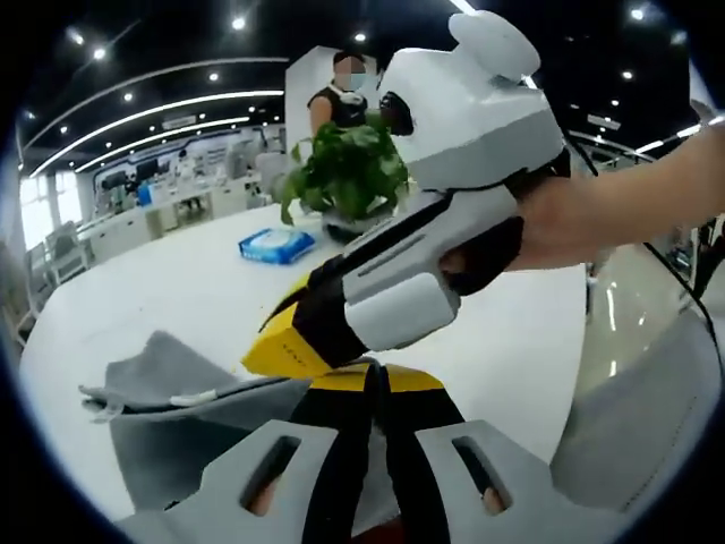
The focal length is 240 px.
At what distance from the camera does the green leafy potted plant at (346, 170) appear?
I'd say 47.6 cm.
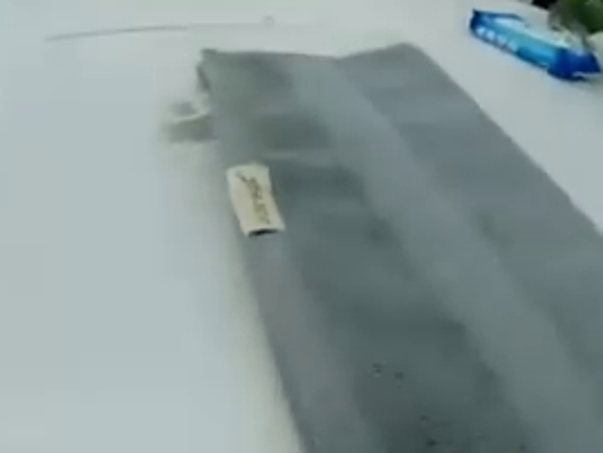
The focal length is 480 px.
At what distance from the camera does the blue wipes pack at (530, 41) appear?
I'd say 53.1 cm.
